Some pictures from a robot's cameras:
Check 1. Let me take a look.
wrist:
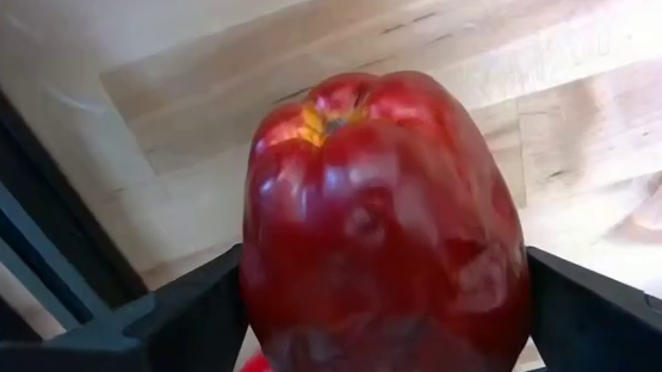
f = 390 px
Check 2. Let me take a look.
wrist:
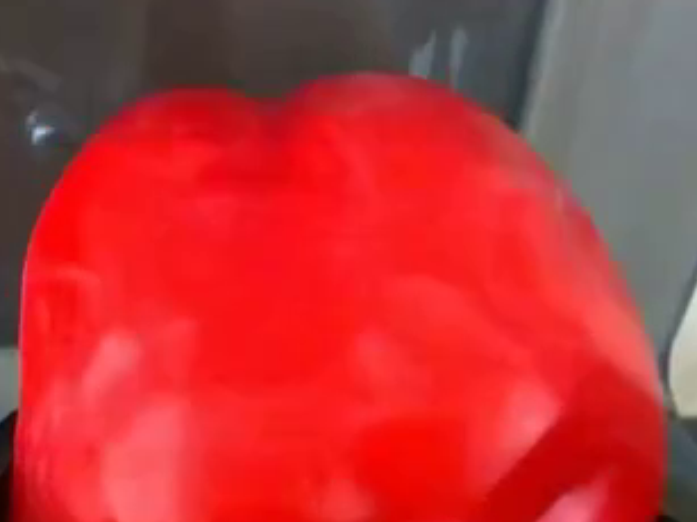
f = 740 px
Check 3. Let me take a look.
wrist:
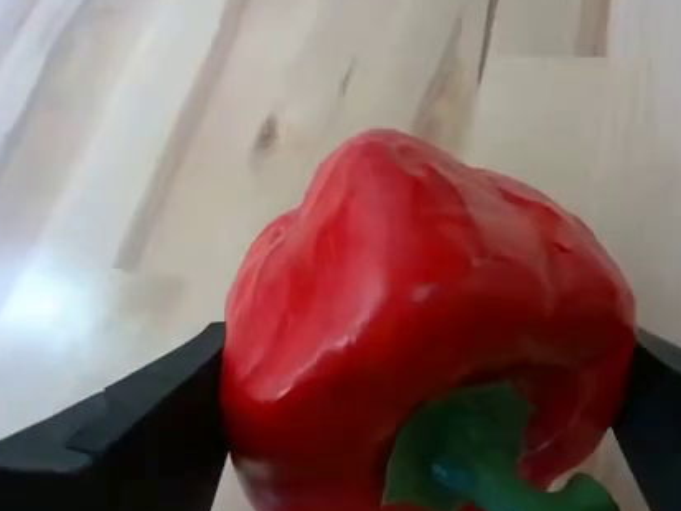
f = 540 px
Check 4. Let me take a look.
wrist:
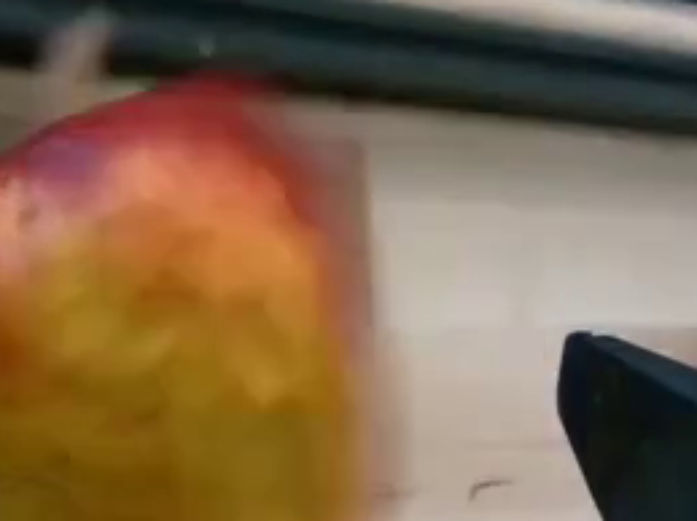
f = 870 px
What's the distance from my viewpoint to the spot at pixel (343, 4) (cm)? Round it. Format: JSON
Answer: {"estimate_cm": 20}
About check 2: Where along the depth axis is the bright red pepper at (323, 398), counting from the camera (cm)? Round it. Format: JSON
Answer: {"estimate_cm": 6}
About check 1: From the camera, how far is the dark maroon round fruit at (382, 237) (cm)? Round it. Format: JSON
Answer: {"estimate_cm": 7}
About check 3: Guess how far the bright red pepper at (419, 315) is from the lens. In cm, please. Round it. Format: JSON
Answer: {"estimate_cm": 7}
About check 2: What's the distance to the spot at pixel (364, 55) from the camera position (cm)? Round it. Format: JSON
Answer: {"estimate_cm": 13}
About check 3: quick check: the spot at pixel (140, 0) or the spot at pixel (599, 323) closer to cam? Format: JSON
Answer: {"estimate": "spot at pixel (599, 323)"}
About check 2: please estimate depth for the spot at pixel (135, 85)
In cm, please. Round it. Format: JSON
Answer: {"estimate_cm": 13}
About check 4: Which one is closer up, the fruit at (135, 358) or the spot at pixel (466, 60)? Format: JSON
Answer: {"estimate": "fruit at (135, 358)"}
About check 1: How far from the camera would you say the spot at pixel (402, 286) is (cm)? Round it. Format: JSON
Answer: {"estimate_cm": 7}
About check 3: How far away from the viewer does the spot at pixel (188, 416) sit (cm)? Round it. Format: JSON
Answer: {"estimate_cm": 8}
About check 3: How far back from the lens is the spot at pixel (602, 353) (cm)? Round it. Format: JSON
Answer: {"estimate_cm": 8}
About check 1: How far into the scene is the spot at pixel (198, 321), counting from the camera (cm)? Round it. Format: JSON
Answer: {"estimate_cm": 7}
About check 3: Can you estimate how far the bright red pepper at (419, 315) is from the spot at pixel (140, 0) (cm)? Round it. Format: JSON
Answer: {"estimate_cm": 29}
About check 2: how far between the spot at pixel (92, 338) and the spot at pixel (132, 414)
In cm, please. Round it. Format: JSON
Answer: {"estimate_cm": 1}
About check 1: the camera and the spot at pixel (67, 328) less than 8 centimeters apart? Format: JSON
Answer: {"estimate": false}
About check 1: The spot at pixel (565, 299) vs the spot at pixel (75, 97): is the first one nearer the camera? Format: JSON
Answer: {"estimate": true}
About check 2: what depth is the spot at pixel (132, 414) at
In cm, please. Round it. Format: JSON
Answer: {"estimate_cm": 6}
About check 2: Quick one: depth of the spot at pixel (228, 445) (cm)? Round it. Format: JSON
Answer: {"estimate_cm": 6}
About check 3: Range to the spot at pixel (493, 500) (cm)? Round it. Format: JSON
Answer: {"estimate_cm": 8}
